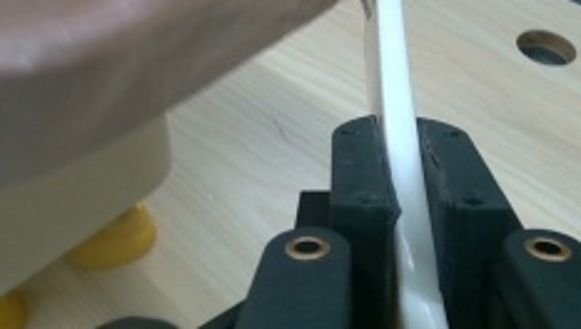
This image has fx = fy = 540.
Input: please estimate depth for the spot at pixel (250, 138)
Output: 0.369 m
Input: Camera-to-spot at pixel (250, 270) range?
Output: 0.305 m
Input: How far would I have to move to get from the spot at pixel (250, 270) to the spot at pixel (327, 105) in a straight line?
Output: 0.138 m
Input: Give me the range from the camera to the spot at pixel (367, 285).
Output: 0.078 m
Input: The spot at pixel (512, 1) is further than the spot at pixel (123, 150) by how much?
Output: 0.251 m
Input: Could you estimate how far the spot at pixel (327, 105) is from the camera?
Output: 0.387 m
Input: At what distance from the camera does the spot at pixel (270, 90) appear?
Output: 0.399 m
